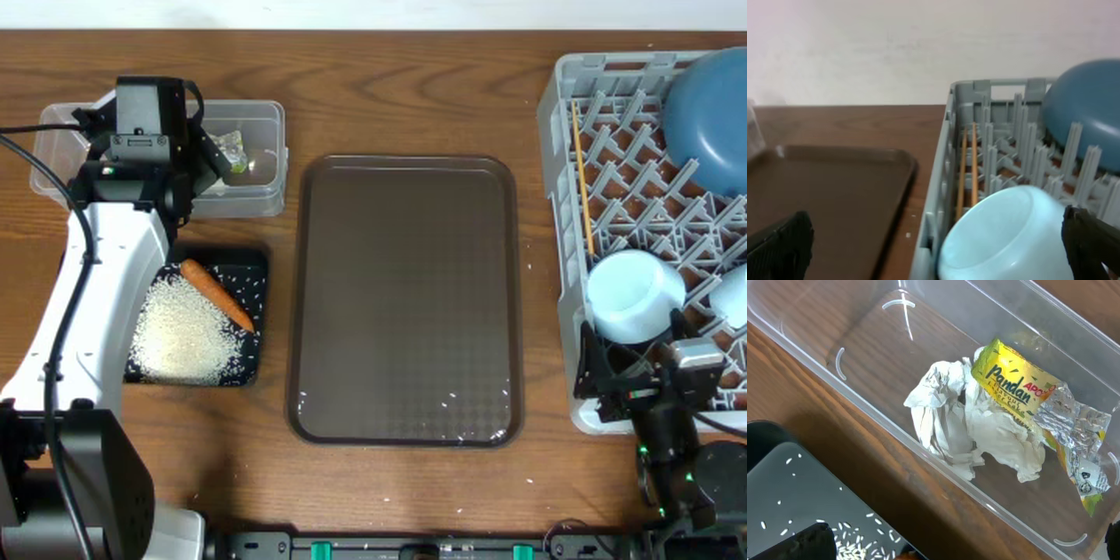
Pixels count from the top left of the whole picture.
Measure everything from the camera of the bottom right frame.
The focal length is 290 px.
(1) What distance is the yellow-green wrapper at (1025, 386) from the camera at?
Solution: Around 0.241 meters.
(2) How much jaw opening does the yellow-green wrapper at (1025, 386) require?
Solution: Around 0.065 meters.
